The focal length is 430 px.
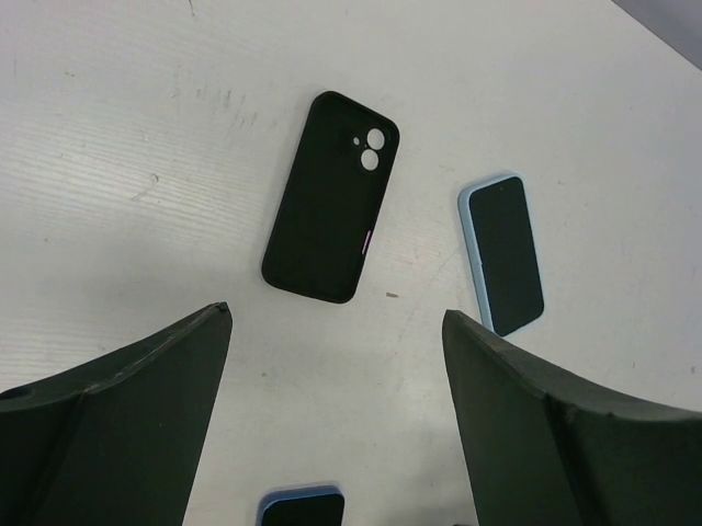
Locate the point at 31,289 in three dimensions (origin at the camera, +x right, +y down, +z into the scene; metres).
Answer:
(-0.190, 0.013, 0.255)

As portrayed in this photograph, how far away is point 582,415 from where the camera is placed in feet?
0.204

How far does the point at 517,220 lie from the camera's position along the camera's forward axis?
1.339 ft

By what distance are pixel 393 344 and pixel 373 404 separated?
0.054m

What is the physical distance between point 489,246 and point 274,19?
0.844ft

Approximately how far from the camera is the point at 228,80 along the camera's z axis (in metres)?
0.293

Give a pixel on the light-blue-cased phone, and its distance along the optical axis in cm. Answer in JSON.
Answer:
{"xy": [504, 255], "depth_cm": 40.5}

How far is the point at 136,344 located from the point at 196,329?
0.057ft

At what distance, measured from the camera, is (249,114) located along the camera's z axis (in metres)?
0.302

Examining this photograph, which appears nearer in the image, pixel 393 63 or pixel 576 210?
pixel 393 63

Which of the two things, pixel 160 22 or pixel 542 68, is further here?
pixel 542 68

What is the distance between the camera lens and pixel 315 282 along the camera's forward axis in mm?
331

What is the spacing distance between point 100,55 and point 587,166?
0.456 metres

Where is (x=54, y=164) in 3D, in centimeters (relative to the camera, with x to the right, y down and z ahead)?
(-17.6, -6.2, 25.5)

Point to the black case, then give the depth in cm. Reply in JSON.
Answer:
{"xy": [330, 197], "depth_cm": 32.9}

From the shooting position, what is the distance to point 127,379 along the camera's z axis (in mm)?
85

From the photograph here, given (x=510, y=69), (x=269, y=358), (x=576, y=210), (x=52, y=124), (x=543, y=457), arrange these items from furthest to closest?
(x=576, y=210)
(x=510, y=69)
(x=269, y=358)
(x=52, y=124)
(x=543, y=457)

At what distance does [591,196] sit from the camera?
1.539 feet

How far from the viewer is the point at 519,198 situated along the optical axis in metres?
0.407
